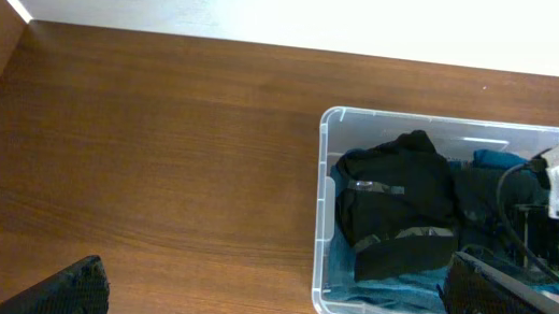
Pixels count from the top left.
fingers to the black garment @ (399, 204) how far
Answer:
39.2 cm
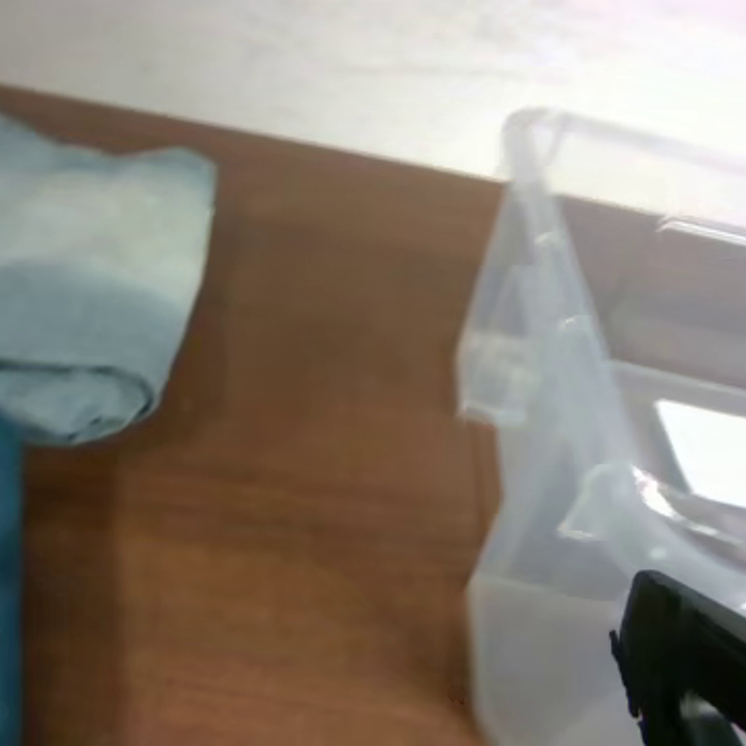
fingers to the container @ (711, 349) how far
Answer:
39.3 cm
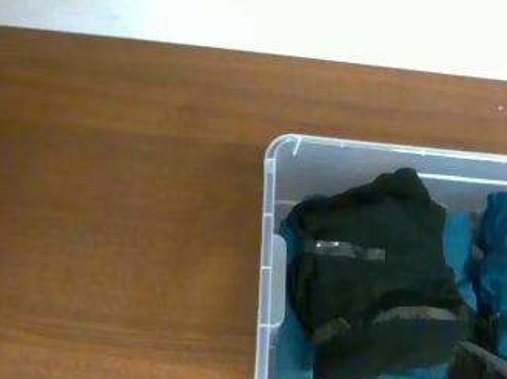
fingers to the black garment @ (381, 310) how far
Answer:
38.0 cm
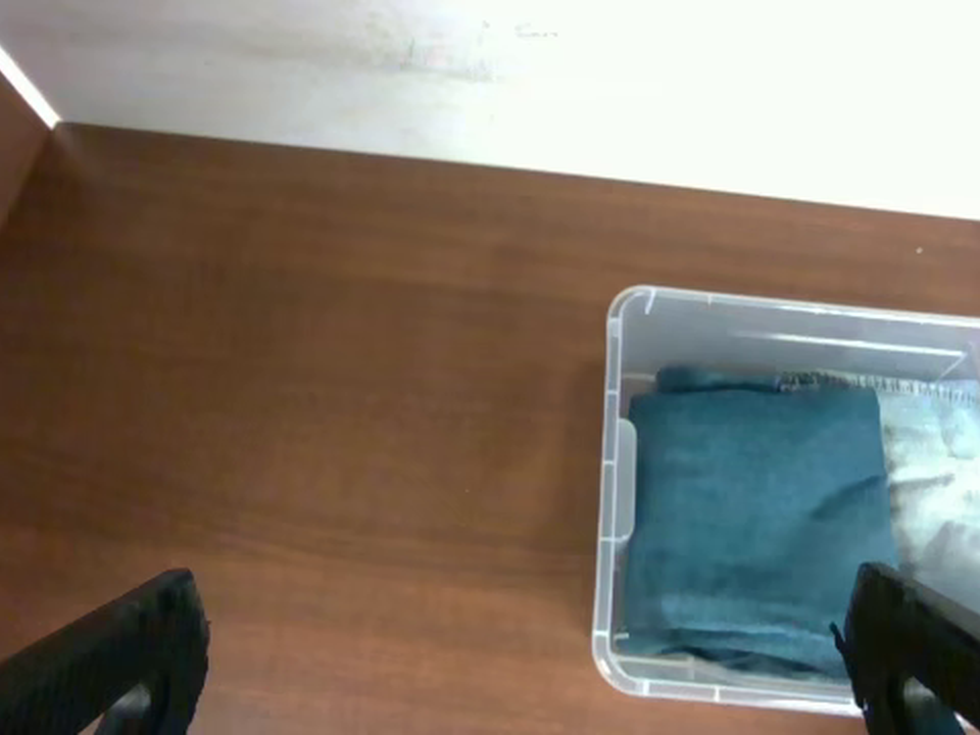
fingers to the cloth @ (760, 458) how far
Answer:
43.7 cm
